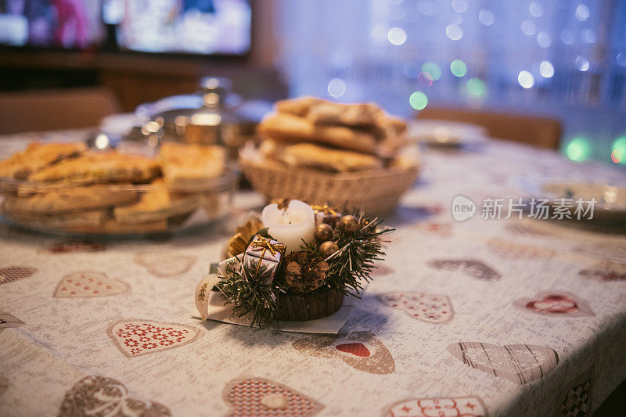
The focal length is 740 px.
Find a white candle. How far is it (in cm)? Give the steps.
Position in the image: (290, 224)
Opposite edges: (262, 213), (312, 232)
Apparent size = sqrt((312 - 262)^2 + (232 - 213)^2) = 53 px
Actual size: about 4.5 cm
Depth = focal length * actual size / apparent size = 740 * 4.5 / 53 = 62.8 cm
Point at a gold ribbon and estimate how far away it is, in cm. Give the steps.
Position in the image: (265, 247)
Opposite edges: (254, 277), (277, 242)
Apparent size = sqrt((277 - 254)^2 + (277 - 242)^2) = 42 px
Actual size: about 3.4 cm
Depth = focal length * actual size / apparent size = 740 * 3.4 / 42 = 59.9 cm
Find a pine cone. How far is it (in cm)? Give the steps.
Position in the image: (305, 271)
Opposite edges: (286, 281), (325, 262)
Apparent size = sqrt((325 - 286)^2 + (281 - 262)^2) = 43 px
Actual size: about 3.5 cm
Depth = focal length * actual size / apparent size = 740 * 3.5 / 43 = 60.2 cm
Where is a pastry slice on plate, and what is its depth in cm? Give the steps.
Position in the image: (100, 170)
Opposite edges: (28, 177), (158, 167)
Apparent size = sqrt((158 - 28)^2 + (177 - 167)^2) = 130 px
Actual size: about 14.4 cm
Depth = focal length * actual size / apparent size = 740 * 14.4 / 130 = 82.0 cm
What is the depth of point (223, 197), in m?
0.860
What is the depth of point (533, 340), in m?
0.617
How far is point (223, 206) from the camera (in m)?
0.866
